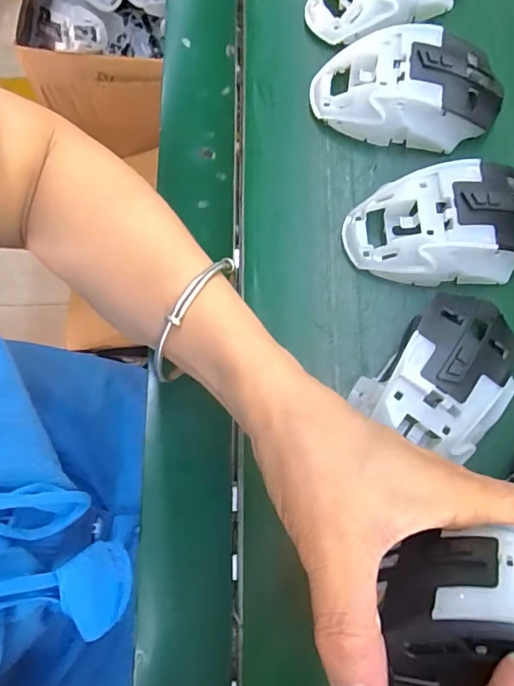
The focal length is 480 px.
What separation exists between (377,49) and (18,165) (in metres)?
0.219

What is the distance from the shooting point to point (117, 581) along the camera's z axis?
246mm

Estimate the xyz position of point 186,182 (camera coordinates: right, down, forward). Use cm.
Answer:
(-4.5, -10.3, 30.9)

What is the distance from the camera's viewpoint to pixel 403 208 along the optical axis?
0.271 metres

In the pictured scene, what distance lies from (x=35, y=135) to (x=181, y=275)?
0.386 ft

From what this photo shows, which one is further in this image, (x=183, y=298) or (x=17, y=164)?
(x=17, y=164)

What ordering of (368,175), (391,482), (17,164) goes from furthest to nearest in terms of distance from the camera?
(368,175) > (17,164) > (391,482)

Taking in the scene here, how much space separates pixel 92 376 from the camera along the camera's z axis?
427 mm

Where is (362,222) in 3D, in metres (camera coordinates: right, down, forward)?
(0.063, -0.072, 0.284)

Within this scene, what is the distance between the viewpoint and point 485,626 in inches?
5.52

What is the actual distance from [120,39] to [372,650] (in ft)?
2.858

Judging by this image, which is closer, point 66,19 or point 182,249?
point 182,249

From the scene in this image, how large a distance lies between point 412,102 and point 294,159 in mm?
80

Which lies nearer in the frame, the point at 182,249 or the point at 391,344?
the point at 182,249

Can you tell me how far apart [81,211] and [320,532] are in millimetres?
196

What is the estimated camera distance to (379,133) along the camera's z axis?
0.972ft

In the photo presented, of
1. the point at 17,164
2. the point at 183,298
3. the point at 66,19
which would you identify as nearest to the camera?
the point at 183,298

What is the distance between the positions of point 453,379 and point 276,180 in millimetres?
171

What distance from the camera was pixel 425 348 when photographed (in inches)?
9.72

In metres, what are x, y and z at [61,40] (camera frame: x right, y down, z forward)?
(-0.295, -0.459, 0.730)

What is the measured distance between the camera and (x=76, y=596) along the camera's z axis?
230 mm

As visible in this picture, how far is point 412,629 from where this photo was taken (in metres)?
0.151

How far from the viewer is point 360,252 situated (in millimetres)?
283
